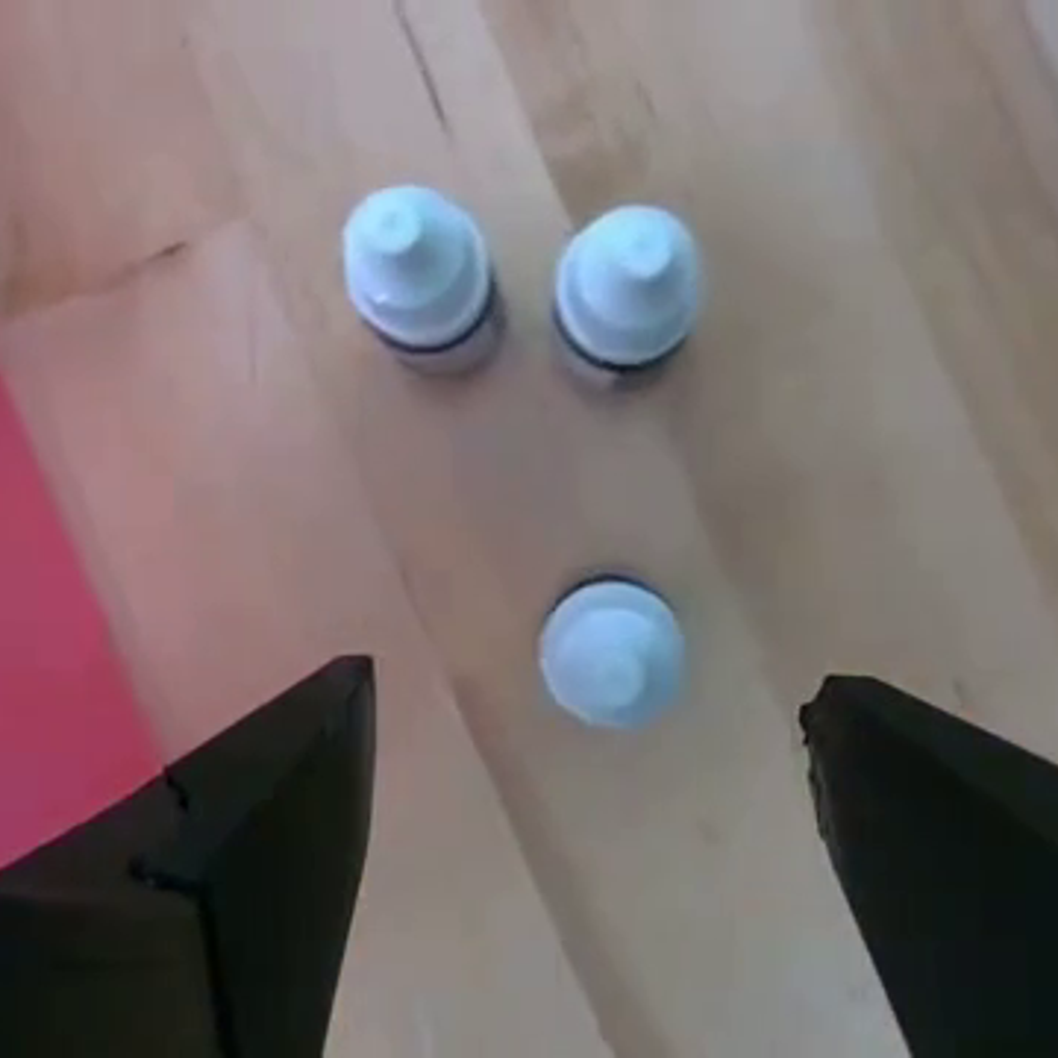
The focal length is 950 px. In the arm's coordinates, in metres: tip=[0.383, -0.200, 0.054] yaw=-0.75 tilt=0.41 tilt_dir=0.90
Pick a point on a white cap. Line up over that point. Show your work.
White cap: at (609, 636)
Spot straight below the gripper: (604, 702)
Error right in the picture ≈ 0.001 m
Error up in the picture ≈ 0.008 m
Picture right, in the arm's axes = (cos(yaw), sin(yaw)) = (cos(-0.75), sin(-0.75)) = (0.732, -0.682)
Picture up, in the arm's axes = (-sin(yaw), cos(yaw)) = (0.682, 0.732)
Move = error right × picture right + error up × picture up = 0.001 × (0.732, -0.682) + 0.008 × (0.682, 0.732) = (0.006, 0.005) m
Target = tip + move = (0.383, -0.200) + (0.006, 0.005) = (0.389, -0.195) m
Length of the move = √(0.006² + 0.005²) = 0.008 m
Already lined up (within 0.02 m)? 0.008 < 0.02, so yes
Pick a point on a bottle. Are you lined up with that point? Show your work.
Bottle: at (630, 277)
Spot straight below the gripper: (604, 702)
Error right in the picture ≈ 0.003 m
Error up in the picture ≈ 0.047 m
Picture right, in the arm's axes = (cos(yaw), sin(yaw)) = (cos(-0.75), sin(-0.75)) = (0.732, -0.682)
Picture up, in the arm's axes = (-sin(yaw), cos(yaw)) = (0.682, 0.732)
Move = error right × picture right + error up × picture up = 0.003 × (0.732, -0.682) + 0.047 × (0.682, 0.732) = (0.034, 0.032) m
Target = tip + move = (0.383, -0.200) + (0.034, 0.032) = (0.417, -0.168) m
Length of the move = √(0.034² + 0.032²) = 0.047 m
Lined up (within 0.02 m)? 0.047 ≥ 0.02, so no
